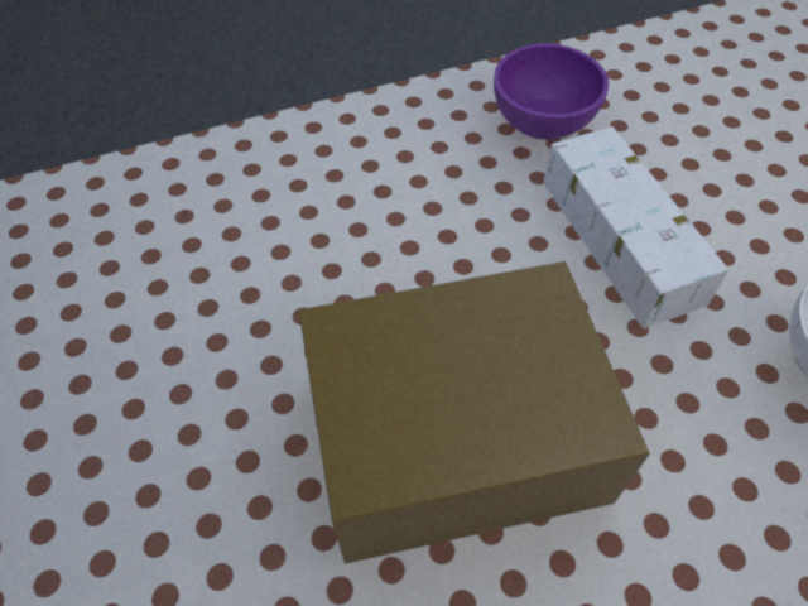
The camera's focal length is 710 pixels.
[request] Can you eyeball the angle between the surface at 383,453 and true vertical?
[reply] 90°
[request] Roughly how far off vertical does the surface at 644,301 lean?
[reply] 0°
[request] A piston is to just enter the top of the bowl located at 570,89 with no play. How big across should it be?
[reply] 8.9 centimetres
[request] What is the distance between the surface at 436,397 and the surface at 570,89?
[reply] 37.5 centimetres
